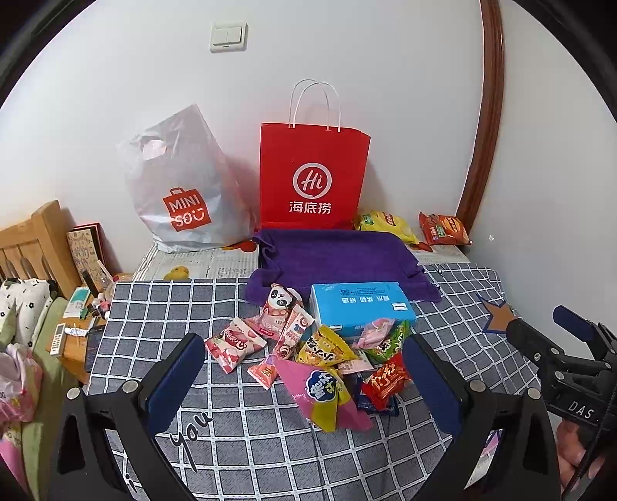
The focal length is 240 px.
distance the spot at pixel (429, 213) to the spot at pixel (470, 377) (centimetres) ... 58.5
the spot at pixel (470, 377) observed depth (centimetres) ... 29.1
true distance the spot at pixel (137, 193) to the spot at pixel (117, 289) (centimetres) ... 20.6
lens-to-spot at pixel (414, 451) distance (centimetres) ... 21.2
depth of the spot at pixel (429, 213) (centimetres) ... 71.9
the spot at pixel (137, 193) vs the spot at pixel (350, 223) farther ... spot at pixel (350, 223)
